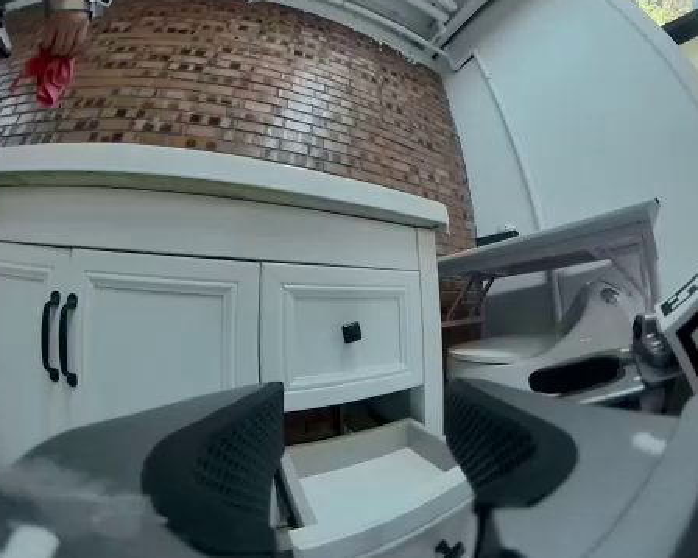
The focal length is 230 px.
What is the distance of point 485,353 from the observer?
25.15 inches

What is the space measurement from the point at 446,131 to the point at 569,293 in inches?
43.62

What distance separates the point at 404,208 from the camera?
15.86 inches

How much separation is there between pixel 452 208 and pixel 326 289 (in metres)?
1.028

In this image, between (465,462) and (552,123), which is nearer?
(465,462)

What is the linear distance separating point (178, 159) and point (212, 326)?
0.764ft

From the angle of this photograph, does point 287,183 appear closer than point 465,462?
No

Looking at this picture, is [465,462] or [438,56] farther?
[438,56]

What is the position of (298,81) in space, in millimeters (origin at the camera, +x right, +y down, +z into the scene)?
(-244, -904, 865)

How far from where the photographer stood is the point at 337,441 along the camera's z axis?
1.118 feet

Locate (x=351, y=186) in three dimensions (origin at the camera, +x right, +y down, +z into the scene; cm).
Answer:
(0.3, -15.0, 36.2)

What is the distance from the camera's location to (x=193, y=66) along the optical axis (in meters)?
0.678

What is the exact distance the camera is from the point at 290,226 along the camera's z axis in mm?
352

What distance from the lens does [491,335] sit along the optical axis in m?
1.056

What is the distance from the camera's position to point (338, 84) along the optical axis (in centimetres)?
94.5

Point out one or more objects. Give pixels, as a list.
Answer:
- drawer (377, 512)

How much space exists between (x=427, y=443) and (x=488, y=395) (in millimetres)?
391

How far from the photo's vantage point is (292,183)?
1.054 ft
